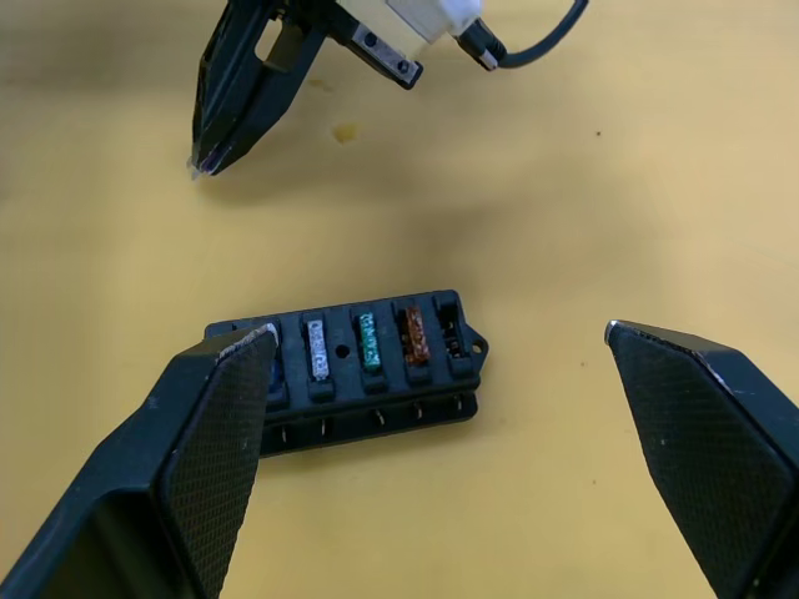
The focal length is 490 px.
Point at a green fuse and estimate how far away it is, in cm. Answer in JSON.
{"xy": [367, 318], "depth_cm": 16.4}
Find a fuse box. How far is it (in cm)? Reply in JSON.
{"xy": [381, 367], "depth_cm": 15.8}
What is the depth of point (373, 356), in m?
0.159
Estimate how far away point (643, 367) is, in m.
0.091
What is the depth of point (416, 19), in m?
0.151
